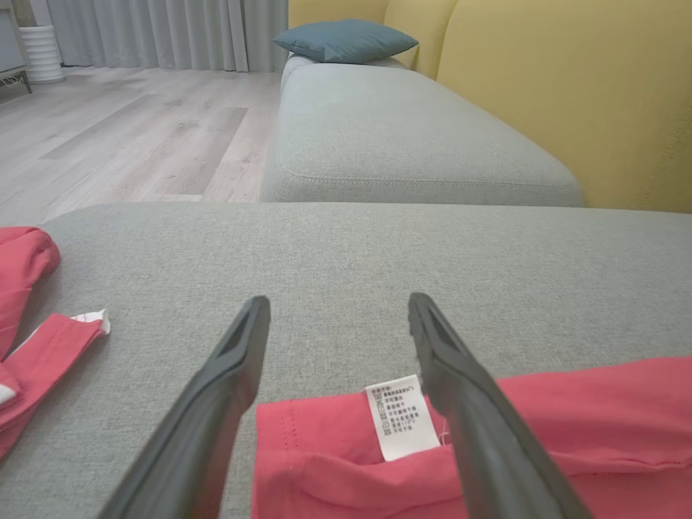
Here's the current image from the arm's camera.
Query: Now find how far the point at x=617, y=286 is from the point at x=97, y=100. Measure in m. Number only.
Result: 2.778
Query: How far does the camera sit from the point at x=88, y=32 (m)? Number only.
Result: 3.022
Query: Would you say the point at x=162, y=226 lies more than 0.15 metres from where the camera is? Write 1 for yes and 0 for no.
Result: 1
